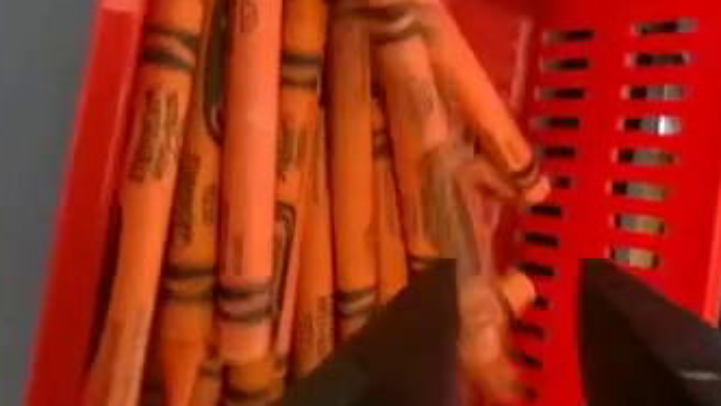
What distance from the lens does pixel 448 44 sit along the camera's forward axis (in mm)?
130

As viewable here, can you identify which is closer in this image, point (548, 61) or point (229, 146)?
point (229, 146)

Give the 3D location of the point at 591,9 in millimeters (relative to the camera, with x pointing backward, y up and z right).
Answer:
(-153, 44, 53)

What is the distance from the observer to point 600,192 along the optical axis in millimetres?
151

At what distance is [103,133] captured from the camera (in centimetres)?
8.2

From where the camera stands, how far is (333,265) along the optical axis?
0.135 m

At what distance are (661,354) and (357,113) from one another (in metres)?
0.076

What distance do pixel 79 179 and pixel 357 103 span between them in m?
0.060

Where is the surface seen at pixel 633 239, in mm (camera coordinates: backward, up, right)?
(-143, -8, 57)

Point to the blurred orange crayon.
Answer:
[489,341]

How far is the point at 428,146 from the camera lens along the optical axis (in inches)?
5.15

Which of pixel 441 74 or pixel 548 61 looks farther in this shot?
pixel 548 61

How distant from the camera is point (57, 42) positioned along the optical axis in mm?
128

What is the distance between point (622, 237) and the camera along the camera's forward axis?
0.476 ft

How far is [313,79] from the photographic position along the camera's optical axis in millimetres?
123

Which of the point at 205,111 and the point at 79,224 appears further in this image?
the point at 205,111

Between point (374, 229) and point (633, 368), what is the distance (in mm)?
66
